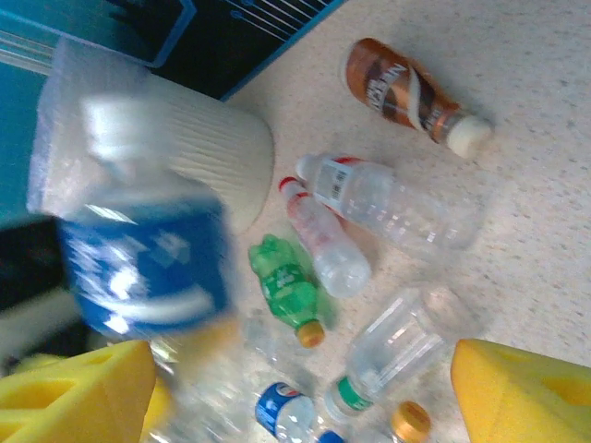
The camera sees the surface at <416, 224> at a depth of 28.3 cm.
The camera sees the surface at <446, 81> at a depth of 33.9 cm.
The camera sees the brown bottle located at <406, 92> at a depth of 31.4 cm.
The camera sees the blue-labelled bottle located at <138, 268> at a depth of 12.5 cm.
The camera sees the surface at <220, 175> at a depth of 52.6 cm.
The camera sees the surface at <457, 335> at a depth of 30.0 cm.
